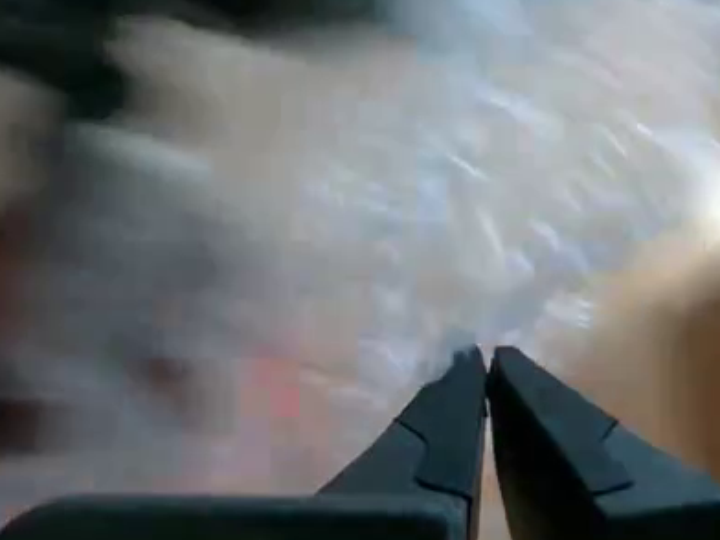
### So is point (x=623, y=456) further from the camera than 8.2 centimetres, would you say? Reply YES or NO.
NO

### Point (x=691, y=384) is how far from point (x=708, y=302)? Round it. Don't use digits.
four centimetres

### Work out whether point (x=638, y=469) or point (x=708, y=302) is the more distant one.
point (x=708, y=302)

### Say the depth of point (x=616, y=270). Round it. Don't use digits.
twenty-seven centimetres

### What's the depth to point (x=691, y=384)? Round it. Don't use digits.
twenty-five centimetres

### Roughly how far is point (x=579, y=430) from point (x=638, y=469) in the actual scene? Round it. Don't use digits.
one centimetre

### In this picture, how far from the camera is point (x=621, y=528)? Round it. Don't use digits.
five centimetres

